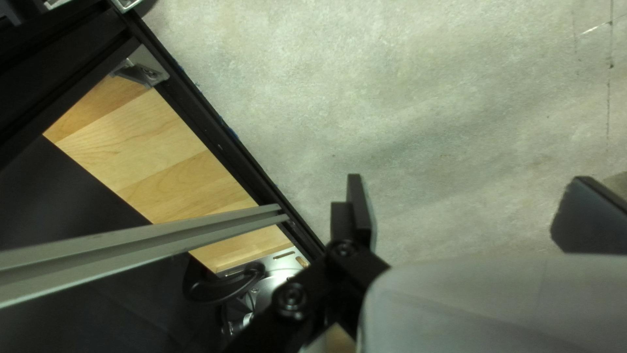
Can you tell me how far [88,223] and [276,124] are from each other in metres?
0.401

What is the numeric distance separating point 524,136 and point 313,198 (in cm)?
21.2

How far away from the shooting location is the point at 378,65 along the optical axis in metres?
0.280

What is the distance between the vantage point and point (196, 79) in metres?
0.286

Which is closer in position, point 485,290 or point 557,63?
point 485,290

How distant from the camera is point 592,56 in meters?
0.276

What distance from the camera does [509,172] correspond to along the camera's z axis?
355 millimetres

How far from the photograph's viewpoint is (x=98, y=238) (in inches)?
6.50

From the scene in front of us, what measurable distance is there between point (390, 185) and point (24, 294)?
0.993ft

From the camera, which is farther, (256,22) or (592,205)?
(256,22)

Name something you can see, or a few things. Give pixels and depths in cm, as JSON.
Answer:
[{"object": "metal bar", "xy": [150, 245], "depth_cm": 19.2}, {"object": "black rail", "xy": [222, 144], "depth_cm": 30.9}]

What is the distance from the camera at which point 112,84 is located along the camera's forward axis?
289 mm

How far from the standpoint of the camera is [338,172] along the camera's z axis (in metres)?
0.352

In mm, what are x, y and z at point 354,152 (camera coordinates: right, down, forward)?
(39, -24, 337)

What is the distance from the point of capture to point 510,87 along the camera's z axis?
0.292 m

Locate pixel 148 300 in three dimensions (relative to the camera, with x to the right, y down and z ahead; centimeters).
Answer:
(-27.8, 20.8, 58.7)

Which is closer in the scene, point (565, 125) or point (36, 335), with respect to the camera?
point (565, 125)

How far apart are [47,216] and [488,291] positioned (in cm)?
58.2
